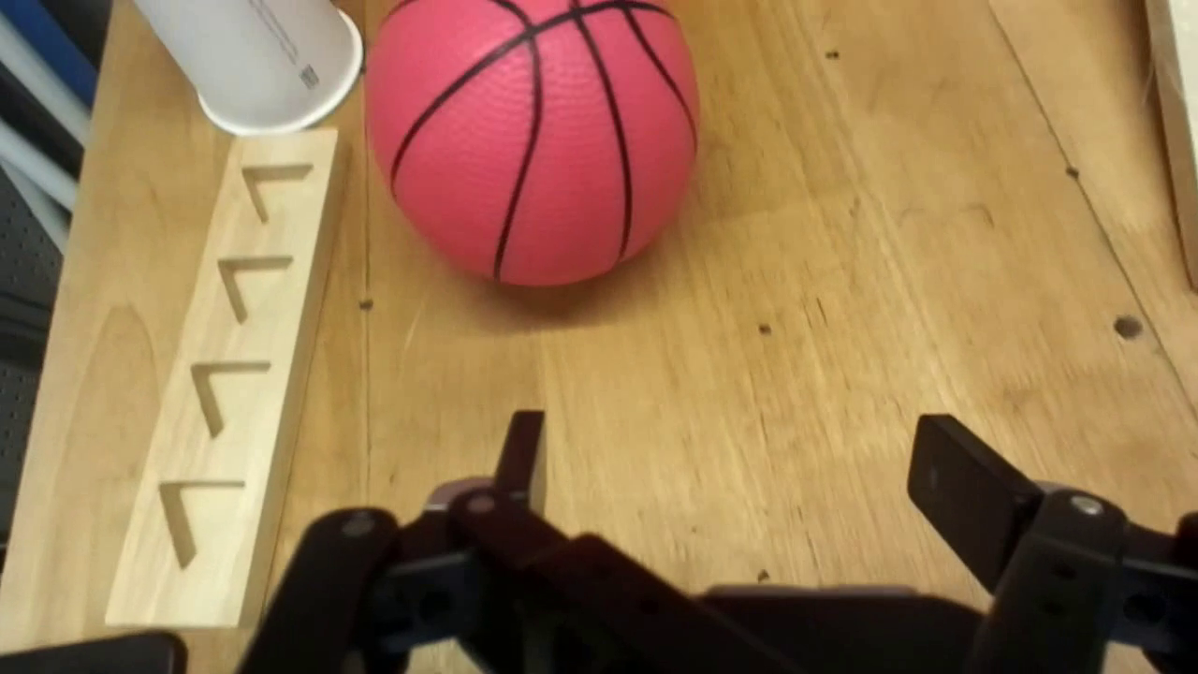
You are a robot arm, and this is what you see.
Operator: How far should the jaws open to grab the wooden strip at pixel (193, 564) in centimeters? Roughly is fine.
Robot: 6
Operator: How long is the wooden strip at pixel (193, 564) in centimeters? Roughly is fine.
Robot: 21
